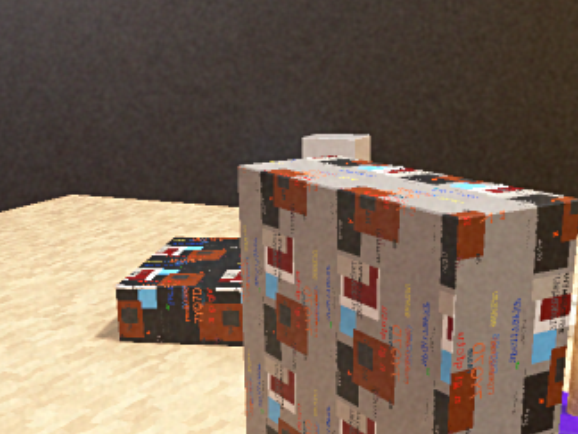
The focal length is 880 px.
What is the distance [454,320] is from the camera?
0.315 m

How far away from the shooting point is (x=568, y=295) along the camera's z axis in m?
0.342

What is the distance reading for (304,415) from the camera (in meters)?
0.416

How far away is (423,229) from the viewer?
0.324m

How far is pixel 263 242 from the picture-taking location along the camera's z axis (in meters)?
0.432

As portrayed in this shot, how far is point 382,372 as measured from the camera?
0.355m
